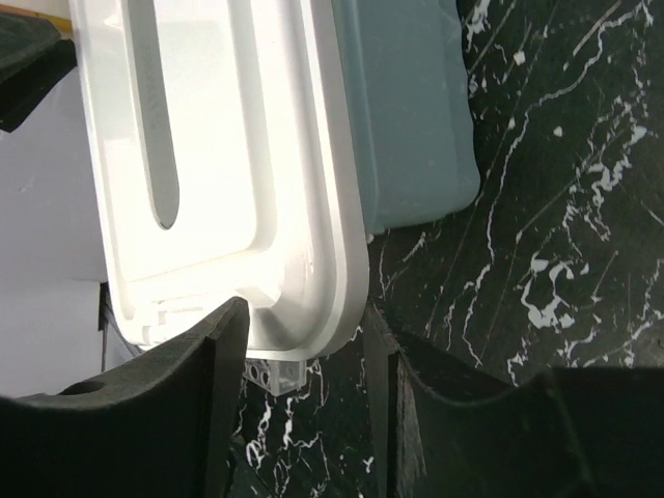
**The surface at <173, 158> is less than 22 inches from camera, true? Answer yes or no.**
yes

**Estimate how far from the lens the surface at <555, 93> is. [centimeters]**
24.4 centimeters, roughly.

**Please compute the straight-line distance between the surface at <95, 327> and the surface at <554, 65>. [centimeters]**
Straight line: 80.0 centimeters.

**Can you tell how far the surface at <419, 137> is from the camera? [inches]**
It's roughly 8.8 inches from the lens.

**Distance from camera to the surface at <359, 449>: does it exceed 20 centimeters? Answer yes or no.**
yes

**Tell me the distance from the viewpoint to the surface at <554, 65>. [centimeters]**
The depth is 24.3 centimeters.

